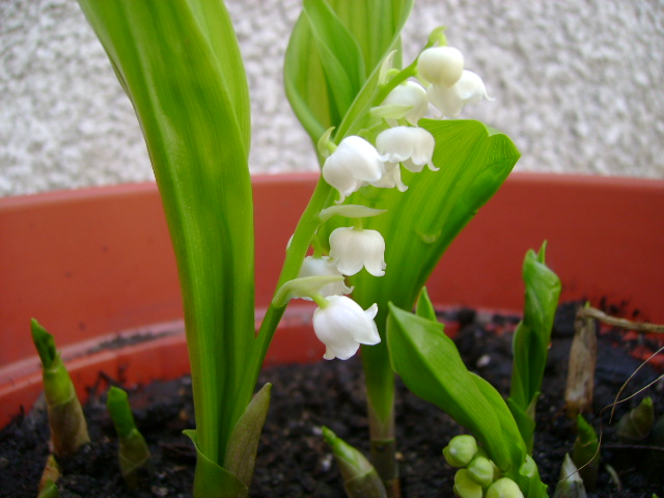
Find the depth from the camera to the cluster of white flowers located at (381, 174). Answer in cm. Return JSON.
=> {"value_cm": 11.1}
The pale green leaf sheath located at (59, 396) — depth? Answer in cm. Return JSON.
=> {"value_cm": 14.5}
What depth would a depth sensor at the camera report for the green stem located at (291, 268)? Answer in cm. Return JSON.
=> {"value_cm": 12.2}
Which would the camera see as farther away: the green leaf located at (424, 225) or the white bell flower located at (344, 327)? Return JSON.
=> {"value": "green leaf"}
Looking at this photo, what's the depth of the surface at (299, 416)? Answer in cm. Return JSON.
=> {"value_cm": 17.8}
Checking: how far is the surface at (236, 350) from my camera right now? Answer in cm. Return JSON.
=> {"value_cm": 12.7}
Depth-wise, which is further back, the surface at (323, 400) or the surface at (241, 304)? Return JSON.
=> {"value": "surface at (323, 400)"}
